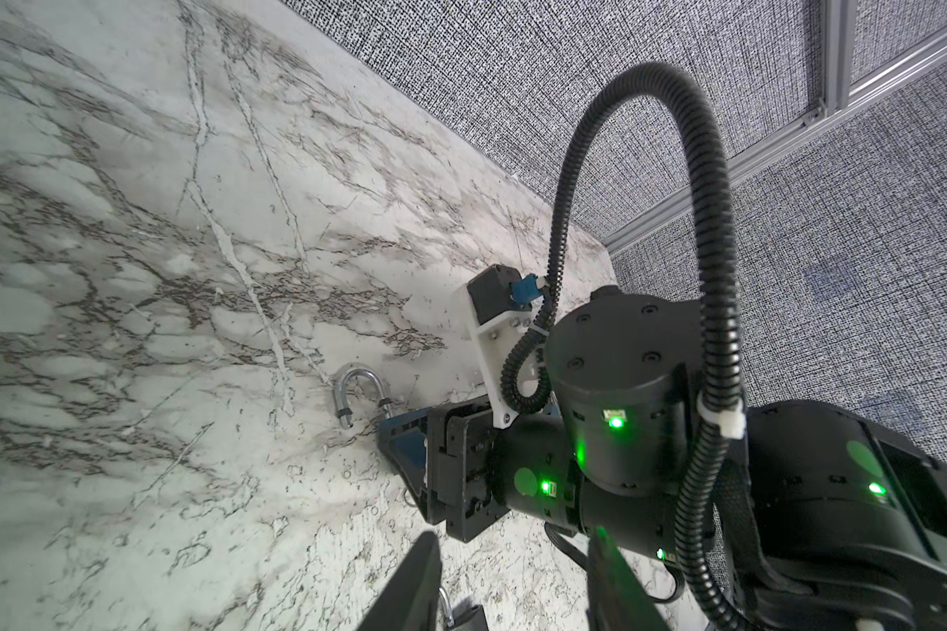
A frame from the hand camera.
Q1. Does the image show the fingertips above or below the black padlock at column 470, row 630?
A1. above

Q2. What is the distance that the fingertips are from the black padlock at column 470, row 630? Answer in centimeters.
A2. 22.8

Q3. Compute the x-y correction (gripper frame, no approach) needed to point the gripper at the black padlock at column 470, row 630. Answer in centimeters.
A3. 2.9 to the left, 20.7 down

